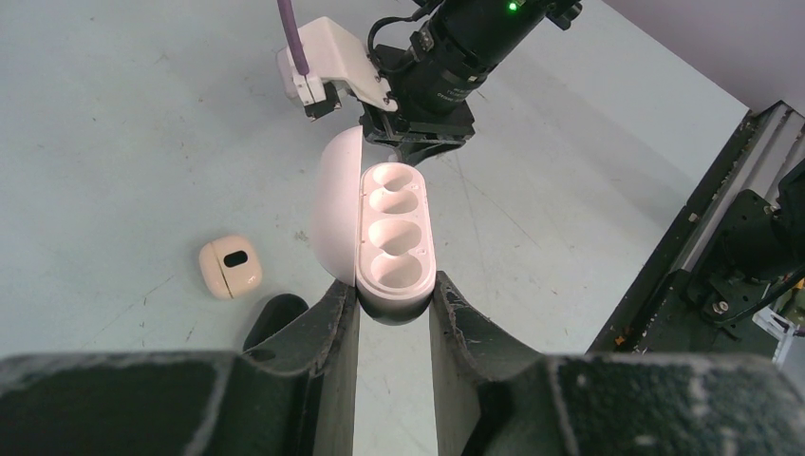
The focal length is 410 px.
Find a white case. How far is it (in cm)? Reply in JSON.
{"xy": [370, 230], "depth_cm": 12.5}
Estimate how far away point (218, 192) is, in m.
0.387
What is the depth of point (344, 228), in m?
0.119
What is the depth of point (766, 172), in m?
0.535
